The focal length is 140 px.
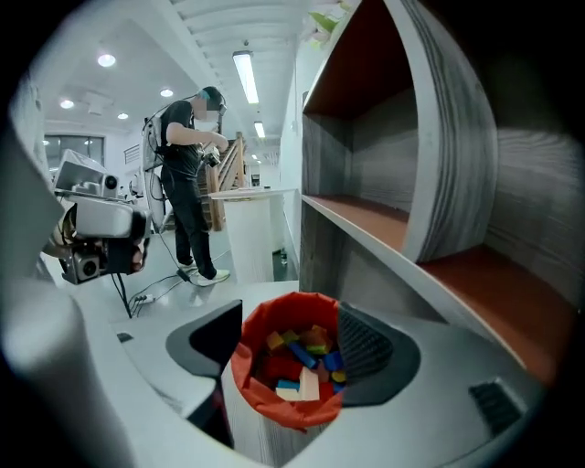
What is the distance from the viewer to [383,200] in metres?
0.225

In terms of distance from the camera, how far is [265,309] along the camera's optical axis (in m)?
0.193

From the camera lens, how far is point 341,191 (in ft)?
1.125

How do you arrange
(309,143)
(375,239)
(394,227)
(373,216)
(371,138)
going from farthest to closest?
(309,143) > (371,138) > (373,216) > (394,227) > (375,239)

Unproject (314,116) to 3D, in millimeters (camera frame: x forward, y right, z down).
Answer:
(269, 56, -277)

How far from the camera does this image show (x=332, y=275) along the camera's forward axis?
1.426 ft

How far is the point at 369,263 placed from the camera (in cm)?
27.1

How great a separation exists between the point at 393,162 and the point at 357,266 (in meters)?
0.243

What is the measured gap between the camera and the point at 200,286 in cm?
102.4

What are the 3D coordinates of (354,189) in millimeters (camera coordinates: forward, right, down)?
(319, 158, -107)

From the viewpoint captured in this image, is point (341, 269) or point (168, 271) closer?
point (341, 269)

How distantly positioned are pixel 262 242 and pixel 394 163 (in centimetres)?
78.0

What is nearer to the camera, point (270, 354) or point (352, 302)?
point (270, 354)

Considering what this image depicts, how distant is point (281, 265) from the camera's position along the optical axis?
4.540ft

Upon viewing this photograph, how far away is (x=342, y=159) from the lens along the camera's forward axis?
313 millimetres

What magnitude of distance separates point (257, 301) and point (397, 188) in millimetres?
481

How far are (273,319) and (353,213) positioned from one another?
205 mm
